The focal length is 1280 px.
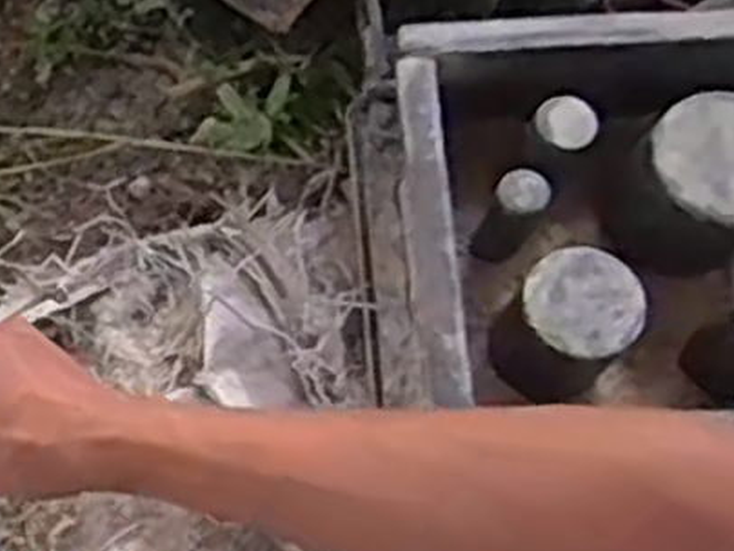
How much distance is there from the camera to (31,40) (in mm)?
812

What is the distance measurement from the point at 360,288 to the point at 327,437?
35.9 cm

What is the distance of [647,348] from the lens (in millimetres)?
749

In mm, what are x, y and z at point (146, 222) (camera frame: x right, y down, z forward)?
(-137, -33, 788)

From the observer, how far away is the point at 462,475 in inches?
15.44

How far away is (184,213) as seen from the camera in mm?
781

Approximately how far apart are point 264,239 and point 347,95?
0.398 ft

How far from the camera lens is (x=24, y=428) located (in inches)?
18.66

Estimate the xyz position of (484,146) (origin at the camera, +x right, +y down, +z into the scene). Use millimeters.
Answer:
(61, -70, 735)

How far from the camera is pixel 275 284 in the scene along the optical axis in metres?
0.770

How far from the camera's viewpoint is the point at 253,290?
0.770 meters

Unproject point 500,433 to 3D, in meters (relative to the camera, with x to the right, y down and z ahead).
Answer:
(0.038, 0.047, 0.397)

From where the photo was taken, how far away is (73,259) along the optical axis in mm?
766

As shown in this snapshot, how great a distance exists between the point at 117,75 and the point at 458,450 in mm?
496

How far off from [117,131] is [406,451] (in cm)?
45.8

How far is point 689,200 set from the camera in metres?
0.715
